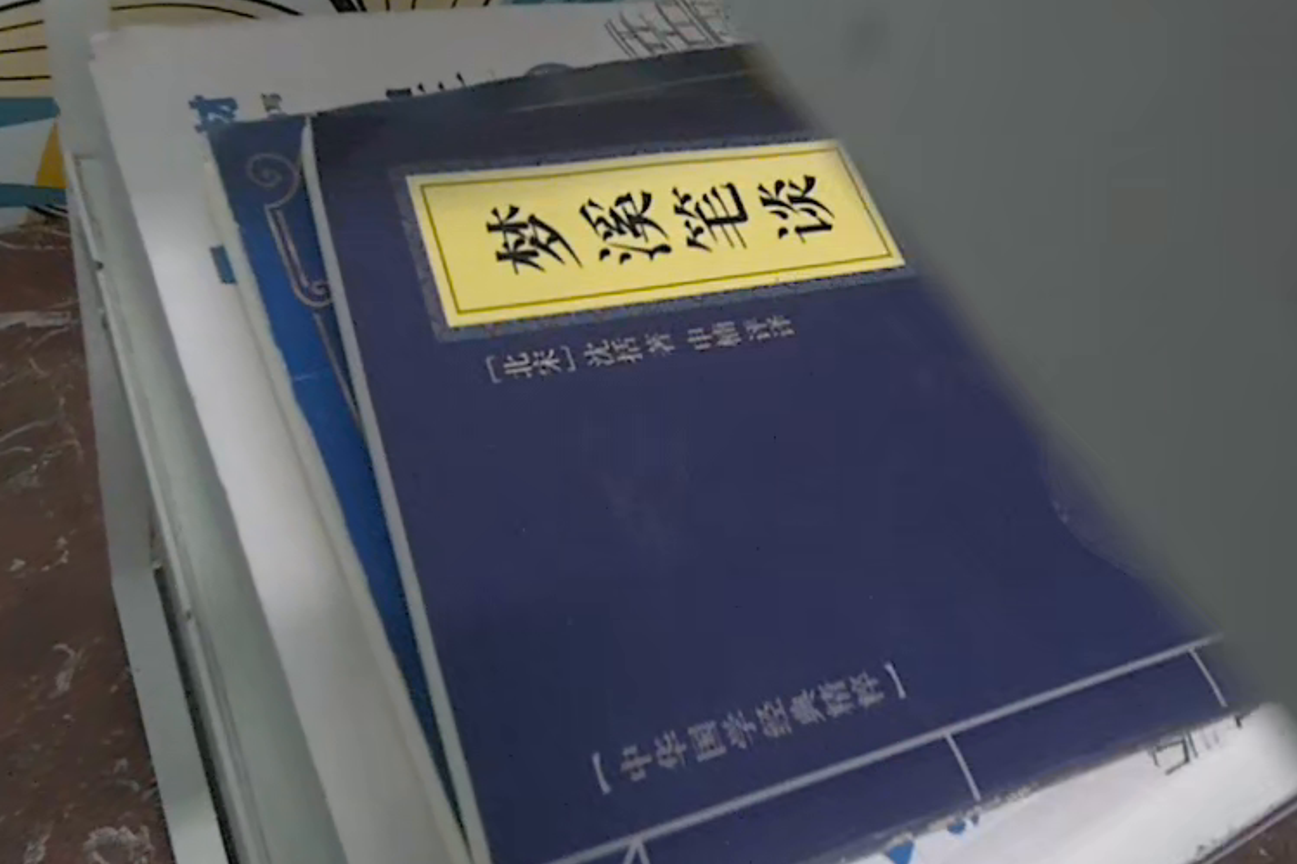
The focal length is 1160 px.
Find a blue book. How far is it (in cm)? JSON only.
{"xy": [780, 613], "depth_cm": 17.1}
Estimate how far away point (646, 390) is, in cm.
19.1
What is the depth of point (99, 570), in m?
0.368
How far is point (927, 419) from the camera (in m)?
0.203
